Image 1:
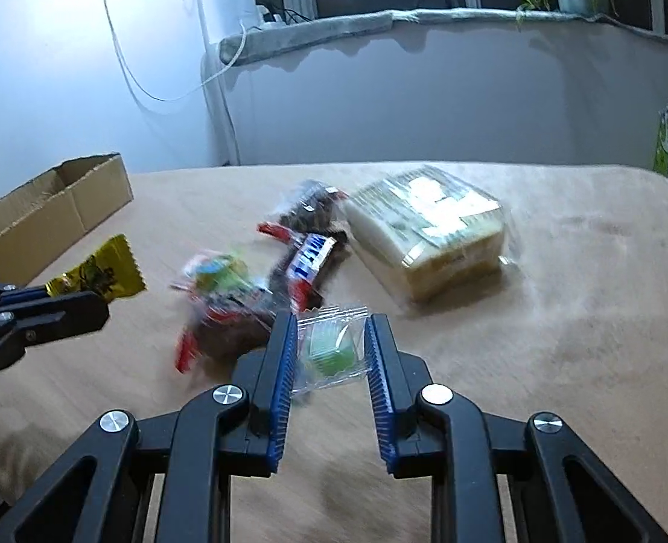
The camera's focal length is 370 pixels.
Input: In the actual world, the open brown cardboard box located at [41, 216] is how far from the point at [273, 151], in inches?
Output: About 26.1 in.
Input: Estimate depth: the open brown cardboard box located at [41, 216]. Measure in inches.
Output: About 11.6 in.
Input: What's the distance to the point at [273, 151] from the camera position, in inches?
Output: About 35.0 in.
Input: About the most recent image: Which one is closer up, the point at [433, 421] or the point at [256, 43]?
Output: The point at [433, 421].
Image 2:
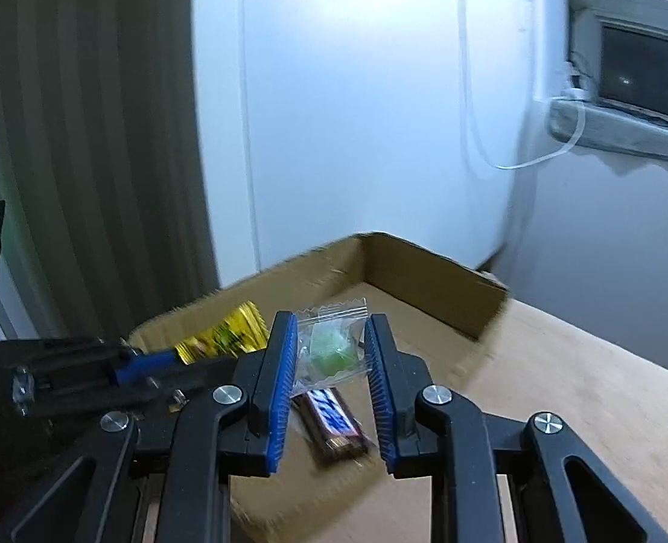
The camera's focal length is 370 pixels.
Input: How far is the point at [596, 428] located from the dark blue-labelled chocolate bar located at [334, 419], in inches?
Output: About 8.1 in.
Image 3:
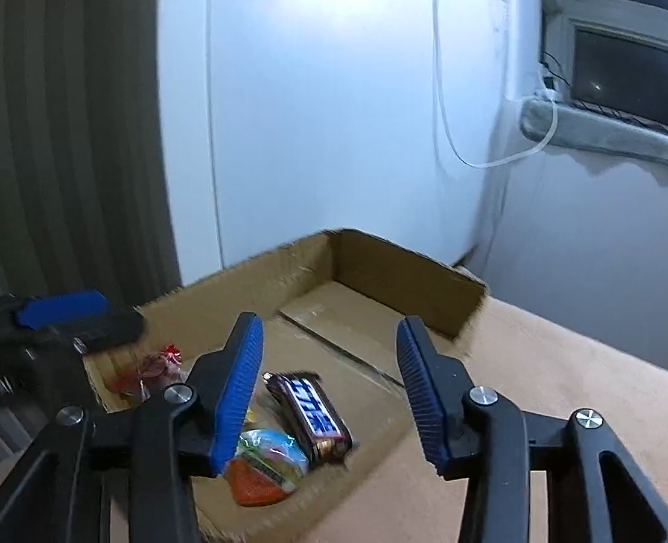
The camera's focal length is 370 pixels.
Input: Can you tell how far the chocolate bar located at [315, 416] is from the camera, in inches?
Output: About 8.4 in.
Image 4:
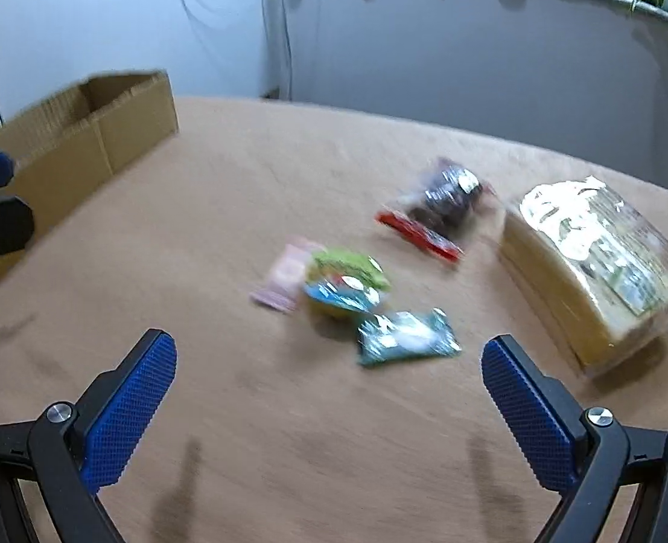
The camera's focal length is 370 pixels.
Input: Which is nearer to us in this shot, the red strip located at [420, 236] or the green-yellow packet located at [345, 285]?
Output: The green-yellow packet.
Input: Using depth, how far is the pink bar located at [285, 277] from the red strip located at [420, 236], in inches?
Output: About 3.2 in.
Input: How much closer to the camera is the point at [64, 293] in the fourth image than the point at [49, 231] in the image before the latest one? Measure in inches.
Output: 3.7 in.
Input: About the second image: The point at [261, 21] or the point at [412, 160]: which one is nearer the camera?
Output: The point at [261, 21].
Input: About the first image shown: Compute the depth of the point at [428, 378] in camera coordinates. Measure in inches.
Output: About 3.6 in.
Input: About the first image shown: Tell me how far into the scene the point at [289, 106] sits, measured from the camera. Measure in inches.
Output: About 31.9 in.
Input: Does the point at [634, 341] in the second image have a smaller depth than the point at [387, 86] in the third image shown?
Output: No.
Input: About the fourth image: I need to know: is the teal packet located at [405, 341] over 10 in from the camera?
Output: No.
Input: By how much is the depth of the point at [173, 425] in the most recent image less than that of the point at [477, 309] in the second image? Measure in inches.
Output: 6.6 in.
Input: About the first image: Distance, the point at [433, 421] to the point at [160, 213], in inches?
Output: About 15.1 in.
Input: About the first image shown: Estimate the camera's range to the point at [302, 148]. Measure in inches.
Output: About 33.9 in.
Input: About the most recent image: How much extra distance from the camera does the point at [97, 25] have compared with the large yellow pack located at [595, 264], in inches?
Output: About 6.8 in.
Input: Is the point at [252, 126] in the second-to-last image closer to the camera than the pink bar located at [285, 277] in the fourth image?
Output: No.
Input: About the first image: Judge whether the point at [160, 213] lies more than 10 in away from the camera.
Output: Yes.
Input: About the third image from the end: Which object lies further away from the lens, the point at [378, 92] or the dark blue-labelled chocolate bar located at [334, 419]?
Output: The point at [378, 92].
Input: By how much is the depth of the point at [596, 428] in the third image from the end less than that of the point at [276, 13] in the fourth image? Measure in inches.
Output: 16.9 in.
